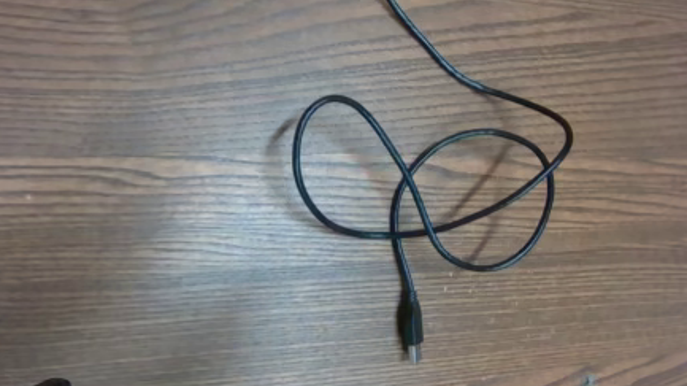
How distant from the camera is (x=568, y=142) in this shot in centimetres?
39.5

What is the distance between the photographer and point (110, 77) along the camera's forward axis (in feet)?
1.021

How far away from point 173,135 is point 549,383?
1.064 feet

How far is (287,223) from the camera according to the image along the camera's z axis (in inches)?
13.18

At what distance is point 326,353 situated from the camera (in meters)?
0.334

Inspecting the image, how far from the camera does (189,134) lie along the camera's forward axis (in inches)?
12.67

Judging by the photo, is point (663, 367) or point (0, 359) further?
point (663, 367)

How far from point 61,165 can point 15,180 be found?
1.00 inches

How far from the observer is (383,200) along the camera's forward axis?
35.7cm

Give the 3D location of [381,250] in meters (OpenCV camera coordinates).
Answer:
(0.026, 0.040, 0.353)

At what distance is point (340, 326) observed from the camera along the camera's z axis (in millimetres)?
339

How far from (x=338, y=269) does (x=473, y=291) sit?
10.4 centimetres

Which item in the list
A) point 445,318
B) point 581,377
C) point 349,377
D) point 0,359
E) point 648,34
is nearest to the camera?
point 0,359

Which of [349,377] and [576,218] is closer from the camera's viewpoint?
[349,377]

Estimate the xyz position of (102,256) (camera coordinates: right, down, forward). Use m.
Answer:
(-0.142, 0.037, 0.298)

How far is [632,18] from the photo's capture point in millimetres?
446

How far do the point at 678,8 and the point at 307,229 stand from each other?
38.8cm
